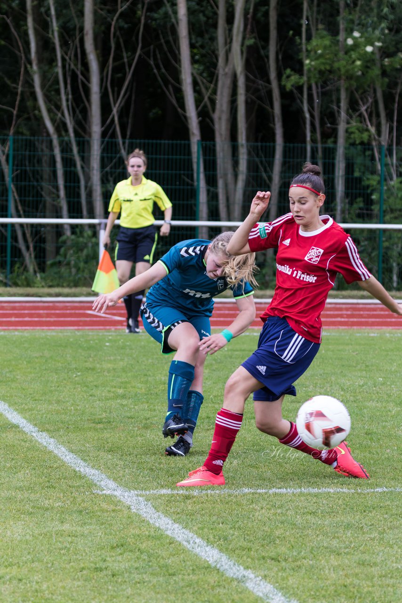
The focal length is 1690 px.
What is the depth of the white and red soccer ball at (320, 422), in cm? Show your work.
Edge pixels: (295, 422), (350, 422)
True size ≈ 30.0 cm
Apparent size = 350 - 295 = 55 px
Depth = focal length · true size / apparent size = 1690 · 30.0 / 55 = 921.8 cm
